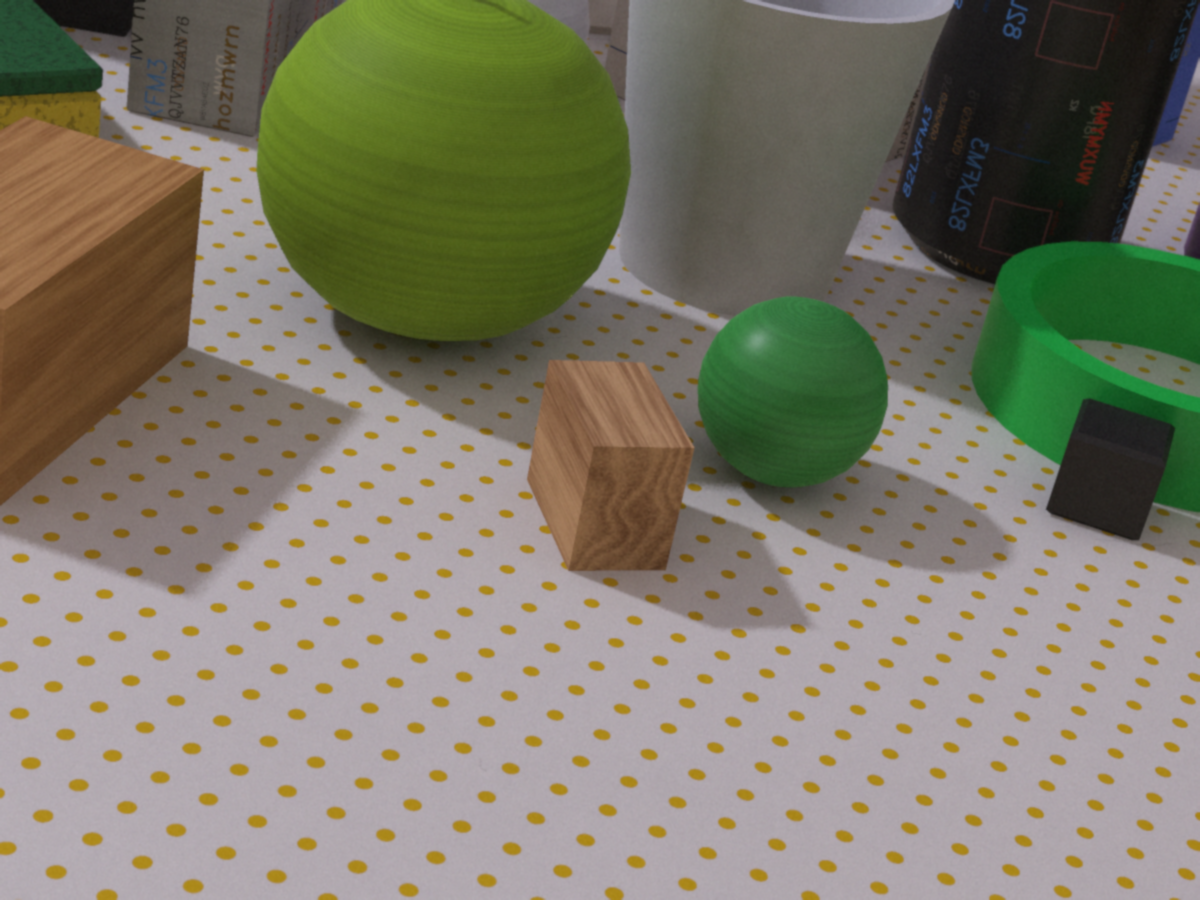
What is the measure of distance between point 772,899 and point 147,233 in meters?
0.18

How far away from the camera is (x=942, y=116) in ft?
1.81

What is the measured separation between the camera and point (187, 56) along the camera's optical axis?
1.803ft

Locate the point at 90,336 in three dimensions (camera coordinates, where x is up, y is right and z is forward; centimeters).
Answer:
(2.2, -9.8, 40.5)

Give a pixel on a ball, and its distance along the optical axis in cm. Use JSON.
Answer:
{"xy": [792, 392], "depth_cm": 42.3}

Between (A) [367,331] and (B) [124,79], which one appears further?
(B) [124,79]

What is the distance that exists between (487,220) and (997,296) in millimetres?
134

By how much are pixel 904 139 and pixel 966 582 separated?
235 mm

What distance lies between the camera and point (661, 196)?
50.7cm

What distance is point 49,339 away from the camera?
0.39m

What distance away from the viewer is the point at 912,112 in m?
0.63

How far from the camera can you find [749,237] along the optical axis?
50.3cm

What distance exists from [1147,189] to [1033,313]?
0.18m

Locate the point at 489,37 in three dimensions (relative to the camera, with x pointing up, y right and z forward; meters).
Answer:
(0.085, -0.023, 0.438)

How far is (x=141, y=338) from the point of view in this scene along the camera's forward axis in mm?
429

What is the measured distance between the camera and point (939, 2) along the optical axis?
50.1cm

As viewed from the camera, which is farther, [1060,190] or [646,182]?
[1060,190]
